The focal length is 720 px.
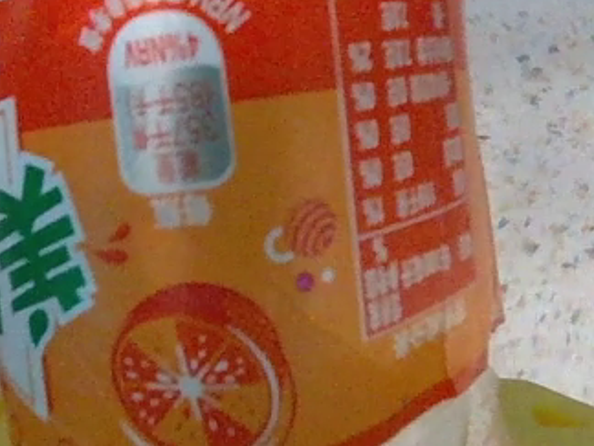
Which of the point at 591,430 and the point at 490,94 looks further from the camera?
the point at 490,94

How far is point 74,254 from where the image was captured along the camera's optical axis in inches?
2.36

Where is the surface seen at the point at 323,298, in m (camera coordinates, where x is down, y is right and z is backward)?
(0.006, 0.002, -0.062)

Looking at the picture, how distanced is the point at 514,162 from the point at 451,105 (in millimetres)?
126

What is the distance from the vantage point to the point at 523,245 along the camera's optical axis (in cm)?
19.0

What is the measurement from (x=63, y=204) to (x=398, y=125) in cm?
3.1

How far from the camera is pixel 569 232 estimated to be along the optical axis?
190mm

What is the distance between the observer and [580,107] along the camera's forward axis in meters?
0.191

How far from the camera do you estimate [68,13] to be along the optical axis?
0.191 ft

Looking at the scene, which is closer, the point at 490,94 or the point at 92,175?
the point at 92,175

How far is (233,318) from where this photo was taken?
0.059 metres

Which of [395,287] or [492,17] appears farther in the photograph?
[492,17]

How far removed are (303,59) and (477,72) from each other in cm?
14.1

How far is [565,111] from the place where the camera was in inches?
7.51

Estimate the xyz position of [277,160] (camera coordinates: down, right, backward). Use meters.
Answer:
(-0.005, -0.002, -0.060)

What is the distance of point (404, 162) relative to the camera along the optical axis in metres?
0.067
